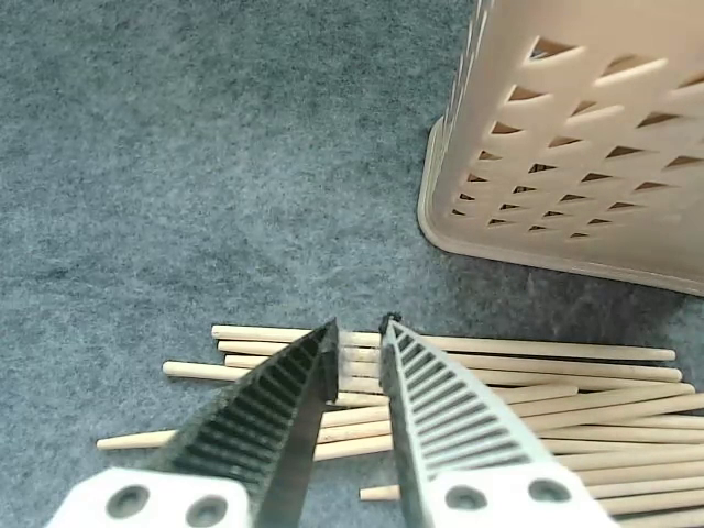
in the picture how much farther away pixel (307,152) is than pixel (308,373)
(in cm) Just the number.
12.5
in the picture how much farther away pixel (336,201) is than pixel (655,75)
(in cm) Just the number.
12.9
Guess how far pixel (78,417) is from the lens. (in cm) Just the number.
20.3
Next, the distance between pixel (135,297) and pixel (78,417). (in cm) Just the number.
5.3
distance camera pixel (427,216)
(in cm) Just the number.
22.2
